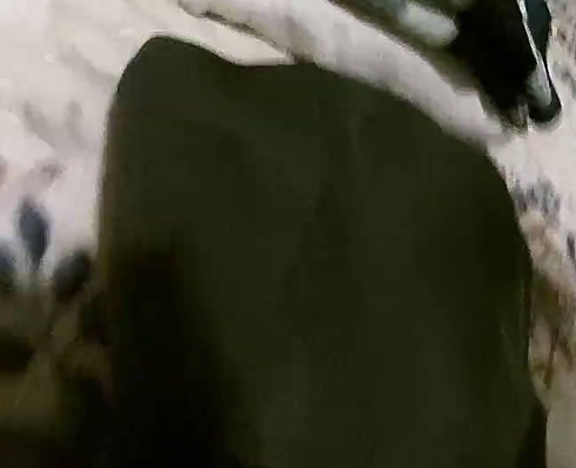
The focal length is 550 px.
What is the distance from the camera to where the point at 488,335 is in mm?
280

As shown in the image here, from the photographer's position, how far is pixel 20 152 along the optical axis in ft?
0.62

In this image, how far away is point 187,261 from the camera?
196 mm

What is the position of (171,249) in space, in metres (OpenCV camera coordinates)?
(-0.042, 0.005, 0.195)

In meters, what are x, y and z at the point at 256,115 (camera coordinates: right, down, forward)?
(-0.013, -0.056, 0.256)

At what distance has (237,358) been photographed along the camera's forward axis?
0.617 ft

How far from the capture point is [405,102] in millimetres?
337

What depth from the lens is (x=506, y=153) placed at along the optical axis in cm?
45.2

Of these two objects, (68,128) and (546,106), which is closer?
(68,128)

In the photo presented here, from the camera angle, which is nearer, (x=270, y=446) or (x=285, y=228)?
(x=270, y=446)

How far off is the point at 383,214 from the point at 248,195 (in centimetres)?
7.7

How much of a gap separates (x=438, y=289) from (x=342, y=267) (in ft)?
0.20

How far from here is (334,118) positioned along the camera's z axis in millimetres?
287

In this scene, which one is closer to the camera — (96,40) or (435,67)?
(96,40)

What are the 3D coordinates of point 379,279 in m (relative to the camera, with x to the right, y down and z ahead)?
(0.042, 0.020, 0.249)

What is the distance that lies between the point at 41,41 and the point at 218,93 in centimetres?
8.4

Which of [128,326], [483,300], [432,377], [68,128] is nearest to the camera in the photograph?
[128,326]

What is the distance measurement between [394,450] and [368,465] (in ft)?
0.06

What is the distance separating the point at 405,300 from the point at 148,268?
0.408 ft

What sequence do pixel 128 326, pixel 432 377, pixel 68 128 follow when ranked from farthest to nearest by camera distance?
pixel 432 377 → pixel 68 128 → pixel 128 326

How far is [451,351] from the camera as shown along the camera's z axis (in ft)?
0.84

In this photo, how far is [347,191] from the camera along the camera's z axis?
263 millimetres

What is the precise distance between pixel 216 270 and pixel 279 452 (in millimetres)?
70
